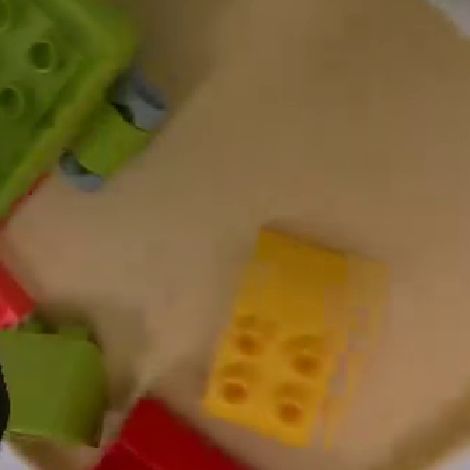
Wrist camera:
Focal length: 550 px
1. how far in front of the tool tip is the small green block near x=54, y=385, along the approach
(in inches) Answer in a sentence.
The remaining forward travel before the fingers are even with the small green block near x=54, y=385 is 2.2 inches.
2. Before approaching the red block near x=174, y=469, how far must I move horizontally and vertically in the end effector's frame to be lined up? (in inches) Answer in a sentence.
To line the gripper up with the red block near x=174, y=469 in its own frame, it should move 1.2 inches to the left and 3.5 inches down.
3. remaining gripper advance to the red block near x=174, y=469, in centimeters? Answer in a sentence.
The axial distance from the jaws to the red block near x=174, y=469 is 4.5 centimeters.
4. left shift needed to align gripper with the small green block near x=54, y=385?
Yes.
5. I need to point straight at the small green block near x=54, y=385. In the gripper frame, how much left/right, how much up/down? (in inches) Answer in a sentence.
In gripper coordinates, pointing the fingers straight at the small green block near x=54, y=385 calls for a shift of 2.7 inches to the left and 2.5 inches down.
